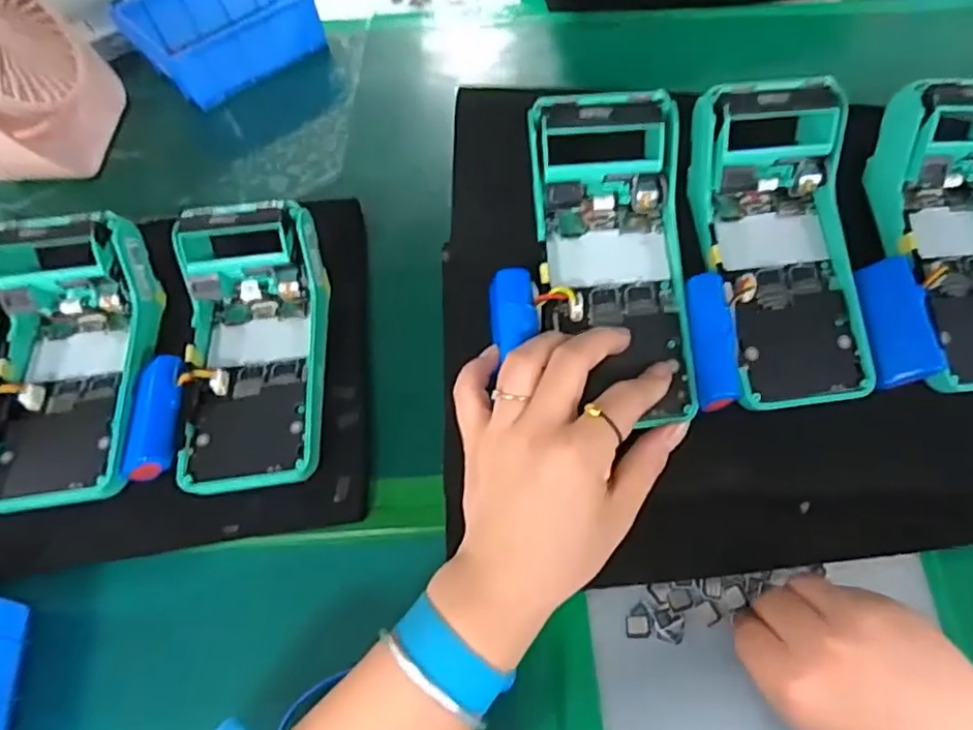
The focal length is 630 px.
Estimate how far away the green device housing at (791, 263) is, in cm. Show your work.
Edges: (756, 80), (792, 408)
Actual size ≈ 18.0 cm
Apparent size = √((792 - 756)² + (408 - 80)²) = 330 px
Distance from the camera = focal length · actual size / apparent size = 630 · 18.0 / 330 = 34.4 cm
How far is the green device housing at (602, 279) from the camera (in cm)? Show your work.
Edges: (619, 92), (642, 428)
Actual size ≈ 17.0 cm
Apparent size = √((642 - 619)² + (428 - 92)²) = 337 px
Distance from the camera = focal length · actual size / apparent size = 630 · 17.0 / 337 = 31.8 cm
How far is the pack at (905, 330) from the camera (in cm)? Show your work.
Edges: (883, 258), (913, 382)
Actual size ≈ 6.9 cm
Apparent size = √((913 - 883)² + (382 - 258)²) = 128 px
Distance from the camera = focal length · actual size / apparent size = 630 · 6.9 / 128 = 34.0 cm
